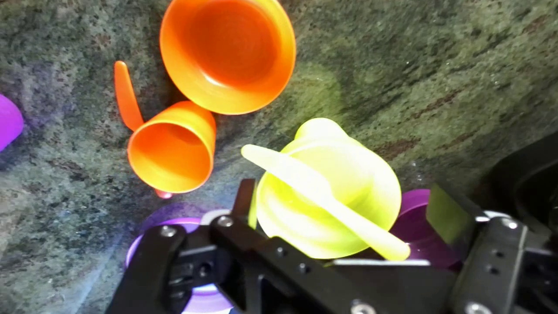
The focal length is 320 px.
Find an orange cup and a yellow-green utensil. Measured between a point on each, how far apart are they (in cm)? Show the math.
Orange cup: at (174, 148), depth ≈ 36.0 cm
Yellow-green utensil: at (323, 198), depth ≈ 25.5 cm
Gap across the image ≈ 16.0 cm
Depth gap = 36.0 - 25.5 = 10.5 cm
Distance = sqrt(gap across the image^2 + depth gap^2) = sqrt(16.0^2 + 10.5^2) = 19.1 cm
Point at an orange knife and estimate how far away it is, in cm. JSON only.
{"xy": [126, 95], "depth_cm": 34.9}
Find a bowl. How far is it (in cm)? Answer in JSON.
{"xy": [229, 100], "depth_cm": 32.8}
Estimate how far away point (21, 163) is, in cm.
39.1
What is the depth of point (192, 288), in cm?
11.2
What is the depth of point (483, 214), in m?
0.126
